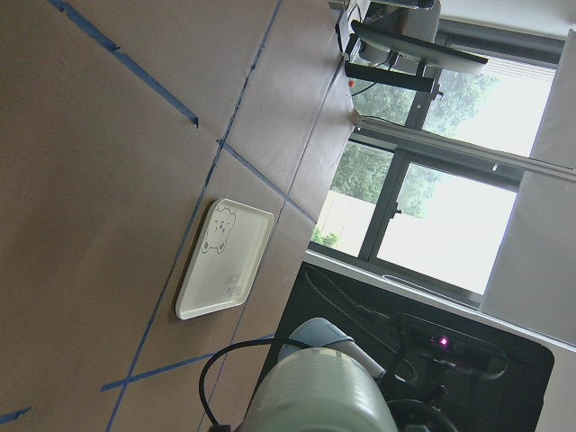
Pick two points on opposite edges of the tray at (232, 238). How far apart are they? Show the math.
Physical span ~ 22.4 cm
Edge pixels: (206, 313), (244, 205)
Apparent span = sqrt((244 - 206)**2 + (313 - 205)**2) = 114 px
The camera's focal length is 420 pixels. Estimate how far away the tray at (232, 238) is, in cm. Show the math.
Distance = focal length * physical span / apparent span = 420 * 22.4 / 114 = 82.5 cm
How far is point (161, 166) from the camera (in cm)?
54.9
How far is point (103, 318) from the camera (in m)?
0.538
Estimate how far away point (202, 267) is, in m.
0.749
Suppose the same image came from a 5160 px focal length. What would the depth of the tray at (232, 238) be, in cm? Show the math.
Distance = focal length * physical span / apparent span = 5160 * 22.4 / 114 = 1013.9 cm
